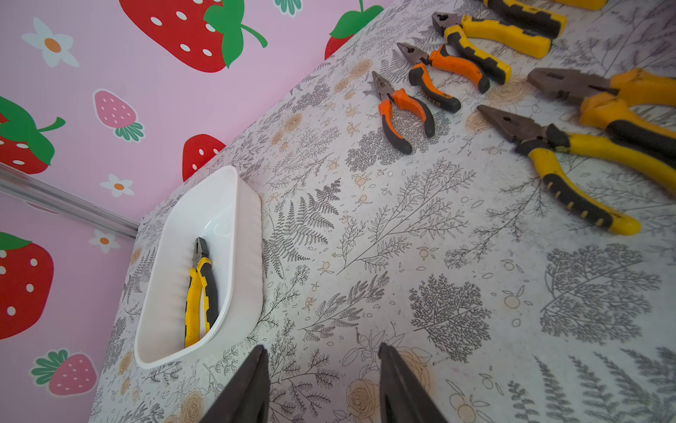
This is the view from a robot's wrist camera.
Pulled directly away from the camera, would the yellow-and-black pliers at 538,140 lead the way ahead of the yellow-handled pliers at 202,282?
No
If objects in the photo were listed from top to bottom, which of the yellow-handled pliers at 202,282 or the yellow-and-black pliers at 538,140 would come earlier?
The yellow-and-black pliers
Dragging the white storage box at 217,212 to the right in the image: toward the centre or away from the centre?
Toward the centre
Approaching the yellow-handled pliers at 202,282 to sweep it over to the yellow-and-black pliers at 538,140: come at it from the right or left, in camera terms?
Left
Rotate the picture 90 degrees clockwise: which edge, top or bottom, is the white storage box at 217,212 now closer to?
Top
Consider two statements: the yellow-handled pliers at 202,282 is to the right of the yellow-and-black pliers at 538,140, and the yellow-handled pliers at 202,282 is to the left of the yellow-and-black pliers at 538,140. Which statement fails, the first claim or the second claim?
The first claim
